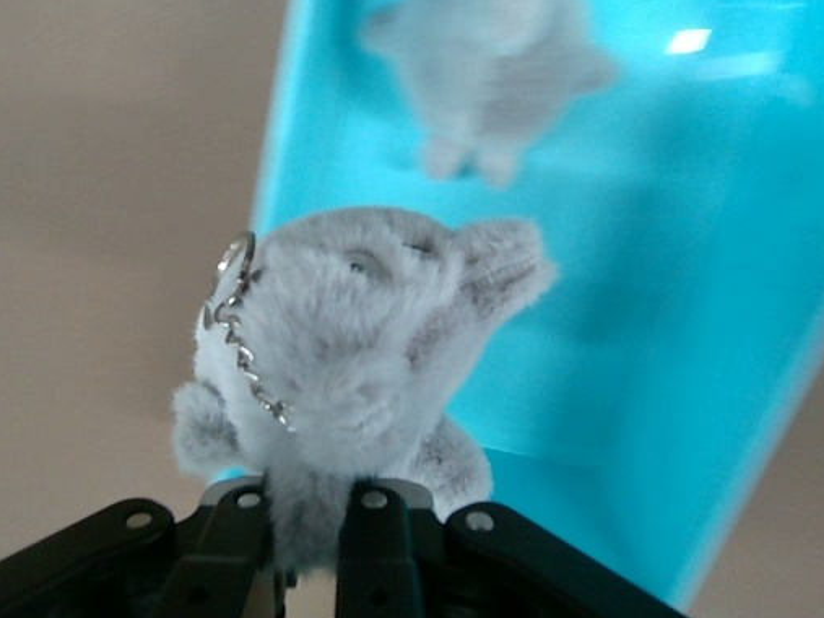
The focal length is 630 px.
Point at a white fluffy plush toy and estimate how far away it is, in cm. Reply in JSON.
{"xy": [340, 332], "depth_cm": 13.7}
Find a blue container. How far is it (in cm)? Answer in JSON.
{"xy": [702, 194], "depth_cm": 34.7}
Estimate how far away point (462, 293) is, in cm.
15.6
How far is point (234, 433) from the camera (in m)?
0.144
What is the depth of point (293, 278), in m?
0.141
